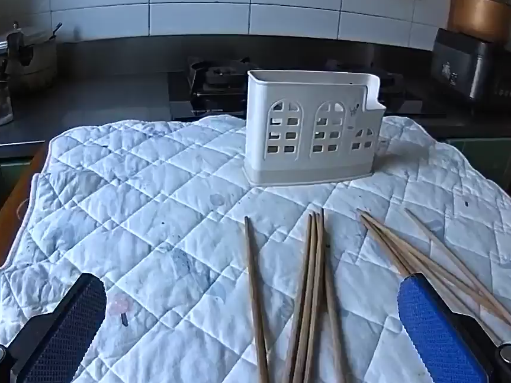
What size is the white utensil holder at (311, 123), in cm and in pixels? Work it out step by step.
Physical size ≈ 15.7 cm
Edges: (313, 183), (316, 72)
Apparent size = √((316 − 313)² + (183 − 72)²) = 111 px
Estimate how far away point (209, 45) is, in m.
1.13
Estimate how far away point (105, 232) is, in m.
0.38
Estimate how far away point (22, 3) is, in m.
0.92
